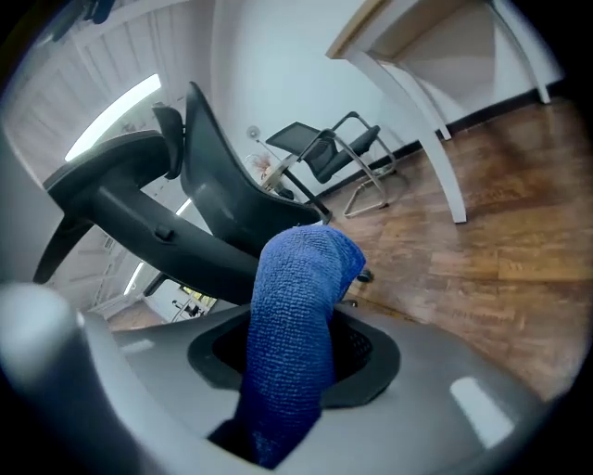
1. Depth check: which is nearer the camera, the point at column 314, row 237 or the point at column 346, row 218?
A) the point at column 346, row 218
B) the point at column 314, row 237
B)
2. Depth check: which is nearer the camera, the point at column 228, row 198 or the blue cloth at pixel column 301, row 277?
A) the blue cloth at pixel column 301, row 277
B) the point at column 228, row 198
A)
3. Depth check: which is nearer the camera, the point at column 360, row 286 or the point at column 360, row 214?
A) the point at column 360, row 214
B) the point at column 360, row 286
B)
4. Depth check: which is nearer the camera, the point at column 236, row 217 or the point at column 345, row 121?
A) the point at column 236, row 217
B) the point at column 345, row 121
A)
